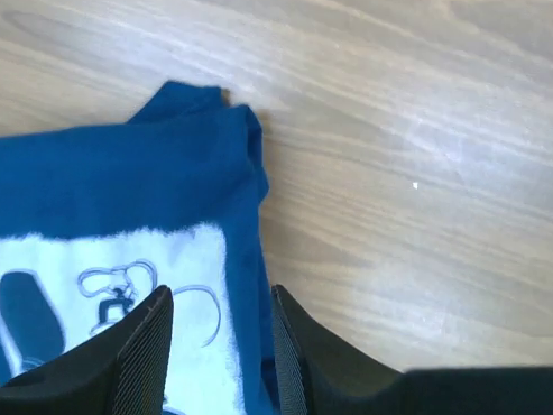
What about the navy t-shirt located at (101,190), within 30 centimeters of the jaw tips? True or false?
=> True.
